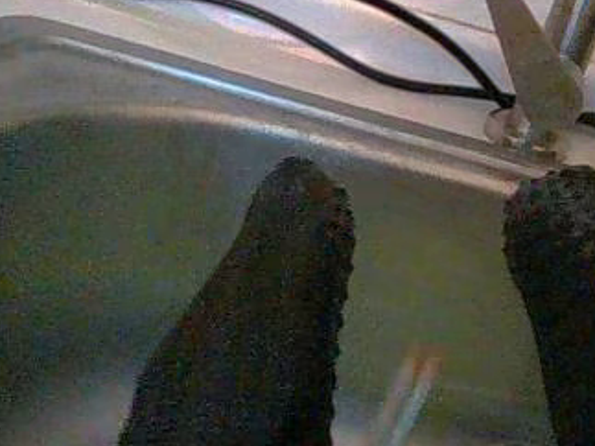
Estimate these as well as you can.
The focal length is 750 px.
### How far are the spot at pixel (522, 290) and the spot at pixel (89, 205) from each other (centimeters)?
around 26 centimeters

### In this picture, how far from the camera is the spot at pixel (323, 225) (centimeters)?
around 9 centimeters

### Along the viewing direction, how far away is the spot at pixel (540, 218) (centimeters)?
around 9 centimeters

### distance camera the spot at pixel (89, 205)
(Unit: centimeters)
around 32 centimeters

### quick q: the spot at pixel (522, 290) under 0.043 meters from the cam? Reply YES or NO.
NO

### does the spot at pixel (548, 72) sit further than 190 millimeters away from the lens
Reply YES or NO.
YES

